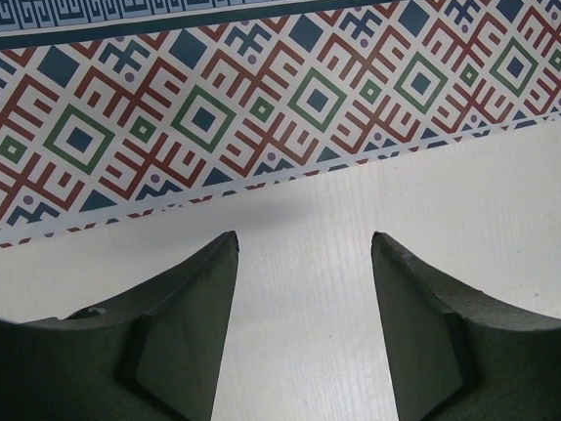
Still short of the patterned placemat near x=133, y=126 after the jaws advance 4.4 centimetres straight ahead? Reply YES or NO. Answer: YES
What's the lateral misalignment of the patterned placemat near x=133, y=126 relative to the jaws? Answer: left by 8.7 centimetres
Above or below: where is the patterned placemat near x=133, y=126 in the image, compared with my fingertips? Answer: above
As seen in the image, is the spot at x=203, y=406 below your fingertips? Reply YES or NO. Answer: YES
